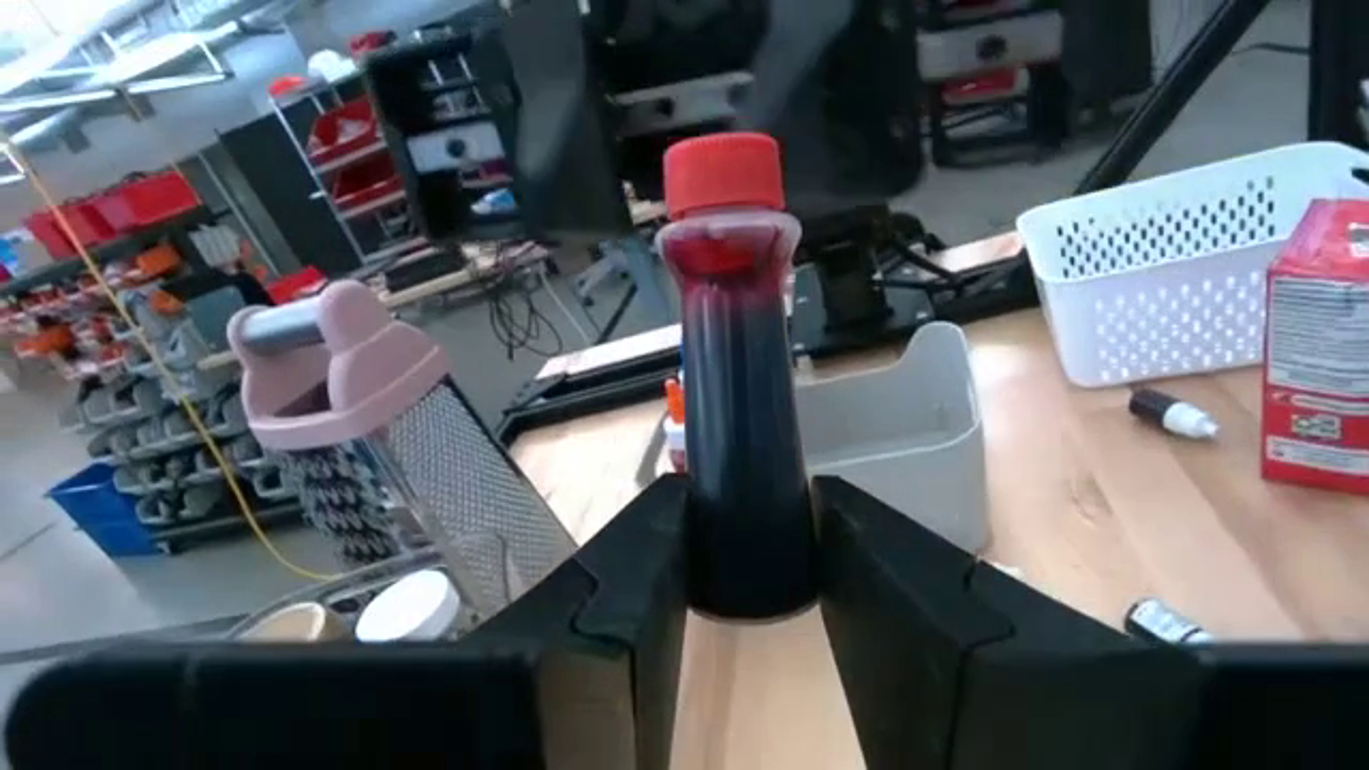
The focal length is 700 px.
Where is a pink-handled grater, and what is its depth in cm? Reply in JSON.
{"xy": [354, 403], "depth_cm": 34.3}
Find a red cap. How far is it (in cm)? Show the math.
Location: (719, 163)
Endpoints: (666, 179), (778, 168)
Apparent size = sqrt((778 - 666)**2 + (179 - 168)**2) = 113 px
Physical size ~ 1.6 cm
Depth = focal length * physical size / apparent size = 700 * 1.6 / 113 = 9.9 cm
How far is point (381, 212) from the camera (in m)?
4.689
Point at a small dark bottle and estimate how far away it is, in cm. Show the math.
Location: (730, 236)
Endpoints: (723, 136), (747, 618)
Apparent size = sqrt((747 - 723)**2 + (618 - 136)**2) = 483 px
Physical size ~ 6.6 cm
Depth = focal length * physical size / apparent size = 700 * 6.6 / 483 = 9.6 cm
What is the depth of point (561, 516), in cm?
55.3
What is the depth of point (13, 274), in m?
2.515
